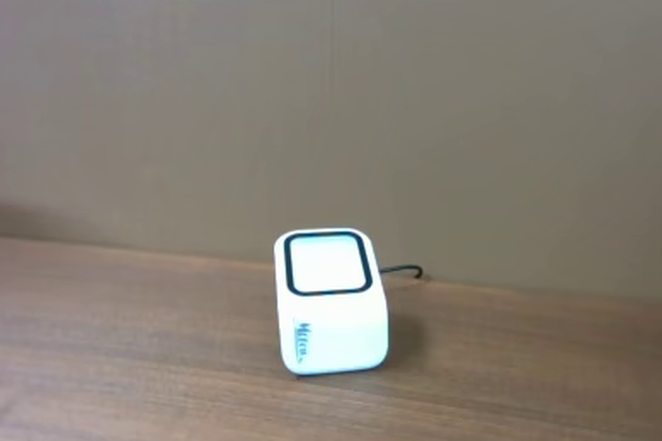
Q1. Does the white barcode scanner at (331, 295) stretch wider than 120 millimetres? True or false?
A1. False

